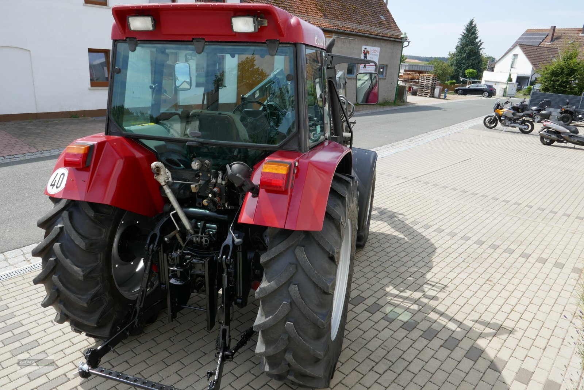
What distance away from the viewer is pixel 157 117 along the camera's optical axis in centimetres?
304

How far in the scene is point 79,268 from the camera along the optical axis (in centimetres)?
269

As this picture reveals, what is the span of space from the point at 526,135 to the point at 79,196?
1905 centimetres

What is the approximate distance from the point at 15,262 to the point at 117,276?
7.11ft

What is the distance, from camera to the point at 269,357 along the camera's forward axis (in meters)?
2.49

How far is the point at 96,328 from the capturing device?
2854mm

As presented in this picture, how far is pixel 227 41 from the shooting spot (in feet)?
8.96

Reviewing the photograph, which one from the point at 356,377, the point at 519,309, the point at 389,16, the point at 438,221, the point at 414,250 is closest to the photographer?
the point at 356,377

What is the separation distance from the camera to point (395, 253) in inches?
213

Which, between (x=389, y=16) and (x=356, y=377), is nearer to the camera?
(x=356, y=377)

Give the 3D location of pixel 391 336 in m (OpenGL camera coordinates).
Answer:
(0.85, -1.21, -3.69)

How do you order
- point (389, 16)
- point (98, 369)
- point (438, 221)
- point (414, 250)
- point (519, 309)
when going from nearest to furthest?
point (98, 369), point (519, 309), point (414, 250), point (438, 221), point (389, 16)

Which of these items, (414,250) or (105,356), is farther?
(414,250)

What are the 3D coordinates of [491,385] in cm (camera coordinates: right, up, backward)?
(148, -141, -319)

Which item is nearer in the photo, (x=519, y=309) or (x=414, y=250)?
(x=519, y=309)

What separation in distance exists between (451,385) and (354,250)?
1196mm

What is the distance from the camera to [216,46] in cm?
278

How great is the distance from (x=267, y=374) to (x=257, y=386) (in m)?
0.48

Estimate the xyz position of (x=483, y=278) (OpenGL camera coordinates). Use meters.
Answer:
(2.21, -0.96, -4.96)

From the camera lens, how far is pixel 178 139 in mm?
2979

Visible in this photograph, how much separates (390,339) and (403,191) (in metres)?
4.92

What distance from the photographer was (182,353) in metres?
3.23

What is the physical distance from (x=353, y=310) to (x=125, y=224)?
2.21 metres
